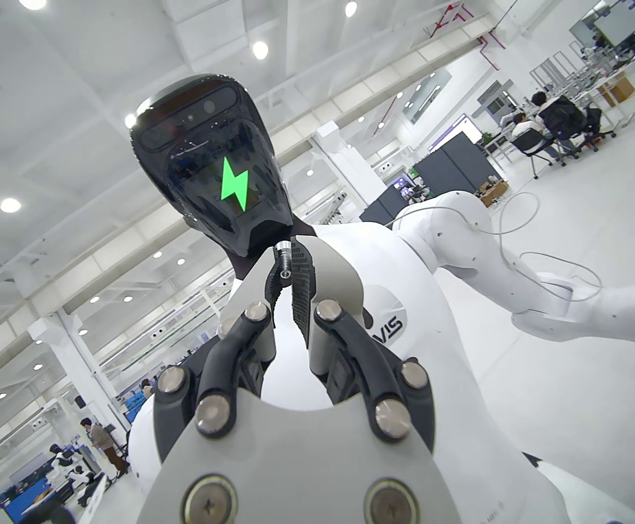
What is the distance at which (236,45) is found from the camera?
3396mm

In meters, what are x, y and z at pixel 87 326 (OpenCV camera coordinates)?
(-5.169, 1.824, 5.488)

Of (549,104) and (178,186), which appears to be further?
(549,104)

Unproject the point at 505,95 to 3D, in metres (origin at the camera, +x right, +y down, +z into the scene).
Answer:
(5.033, -3.872, 5.481)

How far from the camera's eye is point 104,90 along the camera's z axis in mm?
2937

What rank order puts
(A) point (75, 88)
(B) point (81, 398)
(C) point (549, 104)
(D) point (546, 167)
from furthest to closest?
(B) point (81, 398) > (D) point (546, 167) > (A) point (75, 88) > (C) point (549, 104)

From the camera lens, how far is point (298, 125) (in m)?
5.321

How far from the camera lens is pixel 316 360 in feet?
0.299

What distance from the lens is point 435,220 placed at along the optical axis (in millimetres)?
340

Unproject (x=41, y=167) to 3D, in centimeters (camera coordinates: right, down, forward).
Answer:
(-365.7, -115.5, 311.4)

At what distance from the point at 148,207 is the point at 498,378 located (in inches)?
219.74

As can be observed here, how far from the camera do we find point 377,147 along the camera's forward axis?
6994 millimetres

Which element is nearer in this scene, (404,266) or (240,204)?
(404,266)

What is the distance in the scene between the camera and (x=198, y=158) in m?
0.270

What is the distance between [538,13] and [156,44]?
7249 mm

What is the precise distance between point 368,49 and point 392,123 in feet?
8.171

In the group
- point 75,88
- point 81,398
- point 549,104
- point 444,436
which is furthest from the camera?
point 81,398

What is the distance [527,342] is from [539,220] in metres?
1.909

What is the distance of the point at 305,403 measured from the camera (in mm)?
225

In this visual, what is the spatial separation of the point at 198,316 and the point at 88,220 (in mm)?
3166

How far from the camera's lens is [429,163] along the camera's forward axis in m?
3.807

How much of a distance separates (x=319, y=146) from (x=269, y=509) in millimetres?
5955

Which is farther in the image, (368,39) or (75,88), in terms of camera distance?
(368,39)
